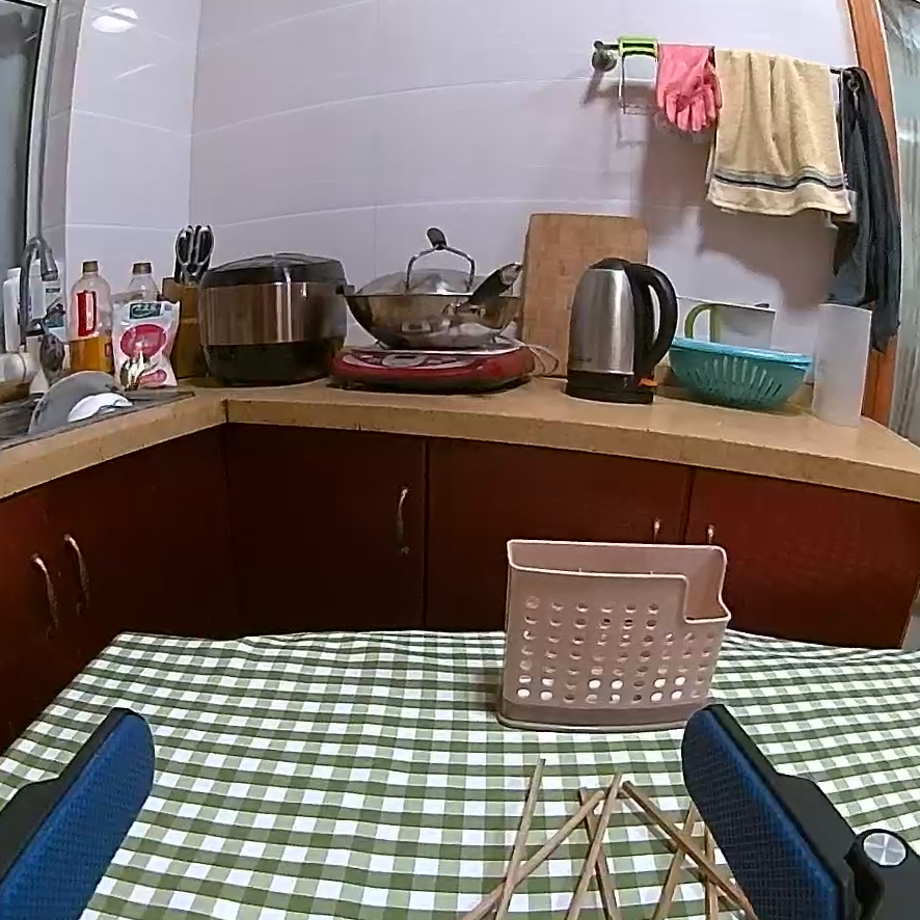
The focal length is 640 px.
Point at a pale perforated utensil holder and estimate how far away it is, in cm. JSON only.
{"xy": [613, 631], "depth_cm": 47.6}
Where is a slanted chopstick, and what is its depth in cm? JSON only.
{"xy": [606, 889], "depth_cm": 34.4}
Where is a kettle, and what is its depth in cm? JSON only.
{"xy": [618, 331], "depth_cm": 94.7}
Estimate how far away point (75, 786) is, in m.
0.08
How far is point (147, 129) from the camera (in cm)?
132.7
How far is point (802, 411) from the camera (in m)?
1.03
